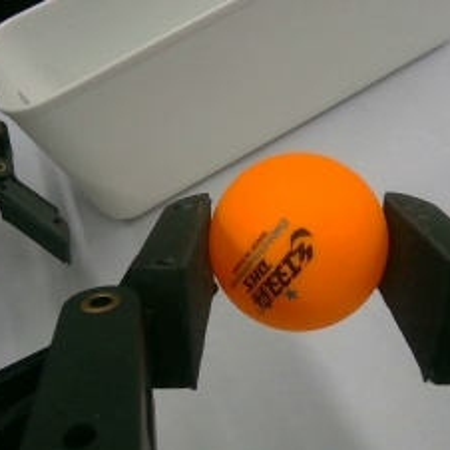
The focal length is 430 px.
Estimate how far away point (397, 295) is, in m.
0.095
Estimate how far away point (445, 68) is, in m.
0.281
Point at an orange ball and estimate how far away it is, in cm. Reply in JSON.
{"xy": [297, 239], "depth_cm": 8.7}
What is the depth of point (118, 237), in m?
0.259
